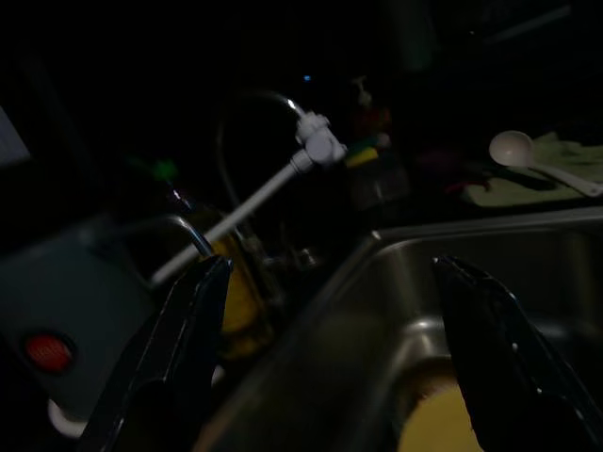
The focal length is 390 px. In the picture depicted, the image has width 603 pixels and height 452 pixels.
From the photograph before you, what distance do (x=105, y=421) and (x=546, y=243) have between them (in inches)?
25.21

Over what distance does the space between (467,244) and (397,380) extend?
25.0 centimetres

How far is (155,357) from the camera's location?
2.69 inches

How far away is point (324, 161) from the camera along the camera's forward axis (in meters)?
0.43

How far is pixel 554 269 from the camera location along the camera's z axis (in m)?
0.57

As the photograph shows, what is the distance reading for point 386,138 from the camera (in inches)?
33.30

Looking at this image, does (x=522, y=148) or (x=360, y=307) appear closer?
(x=360, y=307)

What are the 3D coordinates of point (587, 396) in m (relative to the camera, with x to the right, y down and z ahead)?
(0.047, 0.029, 0.063)

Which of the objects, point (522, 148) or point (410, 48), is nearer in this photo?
point (522, 148)

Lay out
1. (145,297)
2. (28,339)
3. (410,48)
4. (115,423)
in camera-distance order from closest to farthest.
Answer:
(115,423) < (28,339) < (145,297) < (410,48)

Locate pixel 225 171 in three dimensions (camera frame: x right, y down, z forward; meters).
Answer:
(-0.104, -0.068, 0.525)

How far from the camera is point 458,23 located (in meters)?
0.82

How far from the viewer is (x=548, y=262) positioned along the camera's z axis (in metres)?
0.57

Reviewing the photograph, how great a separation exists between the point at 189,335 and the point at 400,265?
2.100 feet

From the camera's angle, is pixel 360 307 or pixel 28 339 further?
pixel 360 307

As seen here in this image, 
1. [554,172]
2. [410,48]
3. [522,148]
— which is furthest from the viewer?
[410,48]

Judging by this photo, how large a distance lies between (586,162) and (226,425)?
26.84 inches

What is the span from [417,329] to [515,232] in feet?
0.78

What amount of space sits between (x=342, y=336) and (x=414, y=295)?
18.3cm

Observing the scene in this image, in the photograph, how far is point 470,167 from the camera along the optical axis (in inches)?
30.30

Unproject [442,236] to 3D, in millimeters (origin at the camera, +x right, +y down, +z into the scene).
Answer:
(237, 25, 651)

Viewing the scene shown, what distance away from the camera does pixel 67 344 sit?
32.1 cm

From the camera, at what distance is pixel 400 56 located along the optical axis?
0.88 meters
